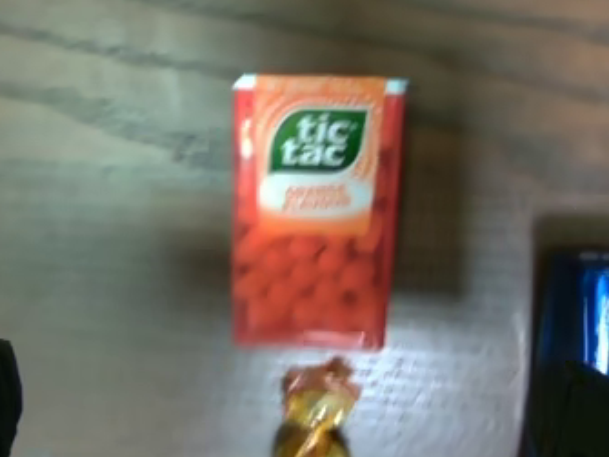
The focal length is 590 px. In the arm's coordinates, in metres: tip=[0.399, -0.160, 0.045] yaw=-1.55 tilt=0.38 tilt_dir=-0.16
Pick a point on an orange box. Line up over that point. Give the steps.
Orange box: pixel (317, 208)
Where the gripper would land: (261, 302)
Gap right in the picture ≈ 0.012 m
Gap up in the picture ≈ 0.023 m
Picture right, in the arm's axes = (cos(yaw), sin(yaw)) = (cos(-1.55), sin(-1.55)) = (0.021, -1.000)
Picture up, in the arm's axes = (-sin(yaw), cos(yaw)) = (1.000, 0.021)
Move = gap right · picture right + gap up · picture up = 0.012 · (0.021, -1.000) + 0.023 · (1.000, 0.021) = (0.023, -0.012) m
Goal = tip + move = (0.399, -0.160) + (0.023, -0.012) = (0.422, -0.172) m
Length of the move = √(0.023² + (-0.012)²) = 0.026 m
Lined up already (within 0.02 m)? 0.026 ≥ 0.02, so no
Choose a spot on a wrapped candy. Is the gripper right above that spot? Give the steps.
Wrapped candy: pixel (313, 428)
Where the gripper would land: (261, 302)
Gap right in the picture ≈ 0.014 m
Gap up in the picture ≈ -0.036 m
Picture right, in the arm's axes = (cos(yaw), sin(yaw)) = (cos(-1.55), sin(-1.55)) = (0.021, -1.000)
Picture up, in the arm's axes = (-sin(yaw), cos(yaw)) = (1.000, 0.021)
Move = gap right · picture right + gap up · picture up = 0.014 · (0.021, -1.000) + (-0.036) · (1.000, 0.021) = (-0.036, -0.015) m
Goal = tip + move = (0.399, -0.160) + (-0.036, -0.015) = (0.363, -0.175) m
Length of the move = √((-0.036)² + (-0.015)²) = 0.039 m
Lined up (within 0.02 m)? 0.039 ≥ 0.02, so no
